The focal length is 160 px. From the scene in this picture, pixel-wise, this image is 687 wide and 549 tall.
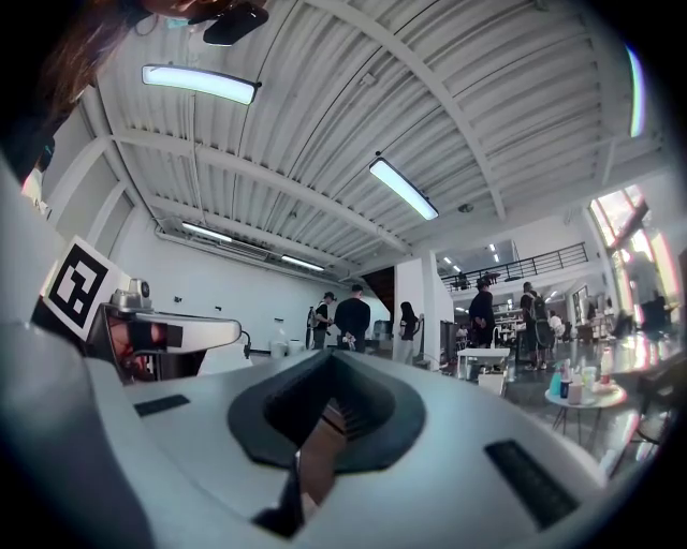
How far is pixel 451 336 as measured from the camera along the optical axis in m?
3.001

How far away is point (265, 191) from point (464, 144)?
2.611 metres

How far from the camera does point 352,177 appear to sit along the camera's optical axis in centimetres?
185.4

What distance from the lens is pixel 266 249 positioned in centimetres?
403.2

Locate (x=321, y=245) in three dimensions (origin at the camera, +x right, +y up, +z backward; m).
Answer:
(-0.369, 0.657, -3.642)

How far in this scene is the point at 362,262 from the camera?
4327 mm

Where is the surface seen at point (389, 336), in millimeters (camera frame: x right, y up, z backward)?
(1350, -1644, -3966)

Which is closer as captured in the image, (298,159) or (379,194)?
(298,159)

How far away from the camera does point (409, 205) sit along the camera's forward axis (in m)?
2.180

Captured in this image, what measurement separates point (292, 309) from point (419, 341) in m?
3.499

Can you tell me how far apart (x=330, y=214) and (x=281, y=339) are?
371.3 cm

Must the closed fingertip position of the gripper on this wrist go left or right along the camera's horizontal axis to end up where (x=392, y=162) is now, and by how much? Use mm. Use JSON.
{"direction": "right", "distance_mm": 629}

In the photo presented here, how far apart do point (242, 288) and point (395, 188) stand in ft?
13.951

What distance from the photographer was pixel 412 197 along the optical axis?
166.0 centimetres

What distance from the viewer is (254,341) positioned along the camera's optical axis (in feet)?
13.023

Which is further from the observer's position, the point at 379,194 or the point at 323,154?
the point at 379,194

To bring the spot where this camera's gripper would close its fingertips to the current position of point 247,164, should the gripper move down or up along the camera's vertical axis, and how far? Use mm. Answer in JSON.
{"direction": "up", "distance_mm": 1408}

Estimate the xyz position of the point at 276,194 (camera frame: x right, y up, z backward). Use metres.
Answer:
(-0.929, 1.205, -2.227)

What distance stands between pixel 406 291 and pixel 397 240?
116.0 centimetres

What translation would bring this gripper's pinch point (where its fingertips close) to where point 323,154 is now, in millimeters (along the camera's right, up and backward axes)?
(-151, 1401, -1477)

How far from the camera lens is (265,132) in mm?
1305

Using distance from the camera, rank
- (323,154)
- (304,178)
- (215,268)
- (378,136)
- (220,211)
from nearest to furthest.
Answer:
(378,136) < (323,154) < (304,178) < (220,211) < (215,268)

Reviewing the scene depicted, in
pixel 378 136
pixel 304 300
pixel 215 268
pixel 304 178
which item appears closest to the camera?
pixel 378 136

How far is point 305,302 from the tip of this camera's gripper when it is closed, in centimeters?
499.0

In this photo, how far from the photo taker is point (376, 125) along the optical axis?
3.944 feet

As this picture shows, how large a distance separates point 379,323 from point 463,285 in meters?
4.129

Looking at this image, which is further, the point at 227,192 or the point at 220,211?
the point at 220,211
